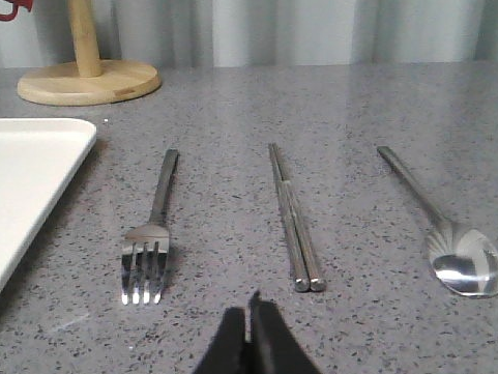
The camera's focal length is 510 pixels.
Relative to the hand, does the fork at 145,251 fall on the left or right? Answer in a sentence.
Relative to my fingers, the fork at 145,251 is on my left.
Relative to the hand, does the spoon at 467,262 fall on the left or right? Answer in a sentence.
Relative to my fingers, the spoon at 467,262 is on my right.
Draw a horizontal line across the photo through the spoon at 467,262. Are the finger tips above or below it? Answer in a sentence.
The finger tips appear below the spoon at 467,262 in the photo.
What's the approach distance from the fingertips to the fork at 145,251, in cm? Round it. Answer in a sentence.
The forward distance from the fingertips along the gripper's axis to the fork at 145,251 is 14 cm.
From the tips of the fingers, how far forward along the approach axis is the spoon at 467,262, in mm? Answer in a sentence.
The approach depth from the fingertips to the spoon at 467,262 is about 133 mm.
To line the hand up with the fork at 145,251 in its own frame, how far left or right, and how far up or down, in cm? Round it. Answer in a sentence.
To center the fork at 145,251 on the tool axis, the gripper moves 5 cm left and 4 cm down.
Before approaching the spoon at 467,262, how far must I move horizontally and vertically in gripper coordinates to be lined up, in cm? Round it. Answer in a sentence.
In gripper coordinates, pointing the fingers straight at the spoon at 467,262 calls for a shift of 11 cm right and 5 cm down.
